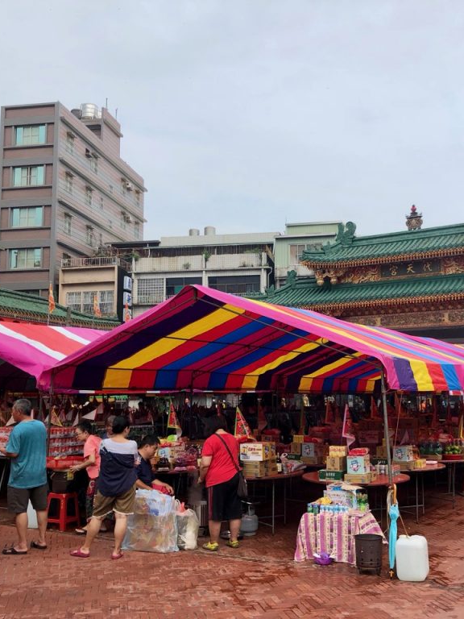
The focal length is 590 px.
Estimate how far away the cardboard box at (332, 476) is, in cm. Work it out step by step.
Endpoints: (318, 475), (344, 475)
True span ≈ 36.8 cm
Span in the image = 344 − 318 = 26 px
Depth = focal length × true span ÷ span in the image = 590 × 36.8 ÷ 26 = 835.1 cm
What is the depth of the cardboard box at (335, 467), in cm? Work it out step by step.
Endpoints: (337, 455), (337, 478)
True span ≈ 33.9 cm
Span in the image = 478 − 455 = 23 px
Depth = focal length × true span ÷ span in the image = 590 × 33.9 ÷ 23 = 869.6 cm
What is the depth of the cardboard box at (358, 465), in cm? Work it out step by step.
Endpoints: (346, 464), (370, 465)
True span ≈ 34.4 cm
Span in the image = √((370 − 346)² + (465 − 464)²) = 24 px
Depth = focal length × true span ÷ span in the image = 590 × 34.4 ÷ 24 = 845.7 cm
